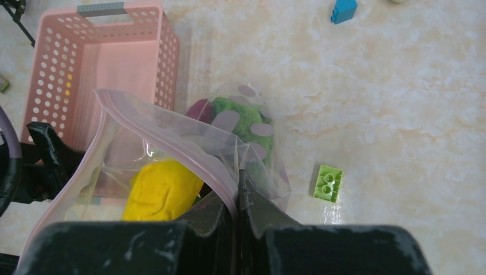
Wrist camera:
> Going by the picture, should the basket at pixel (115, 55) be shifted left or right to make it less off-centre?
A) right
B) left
A
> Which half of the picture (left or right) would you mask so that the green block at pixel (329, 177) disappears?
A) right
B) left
A
